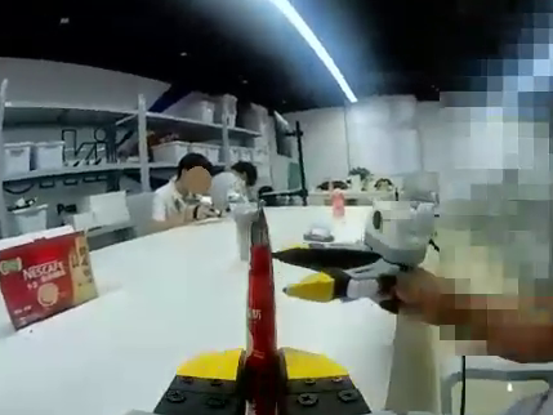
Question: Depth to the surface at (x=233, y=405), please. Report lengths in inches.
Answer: approx. 2.4 inches

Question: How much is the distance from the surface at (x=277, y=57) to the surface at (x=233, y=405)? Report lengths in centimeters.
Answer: approx. 390.4 centimeters

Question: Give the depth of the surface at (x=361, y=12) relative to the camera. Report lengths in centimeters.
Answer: approx. 220.1 centimeters

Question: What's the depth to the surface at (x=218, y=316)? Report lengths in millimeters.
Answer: approx. 457 millimeters

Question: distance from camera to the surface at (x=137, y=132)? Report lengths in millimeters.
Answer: approx. 2803 millimeters

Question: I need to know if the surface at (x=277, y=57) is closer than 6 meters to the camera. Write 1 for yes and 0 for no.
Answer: 1

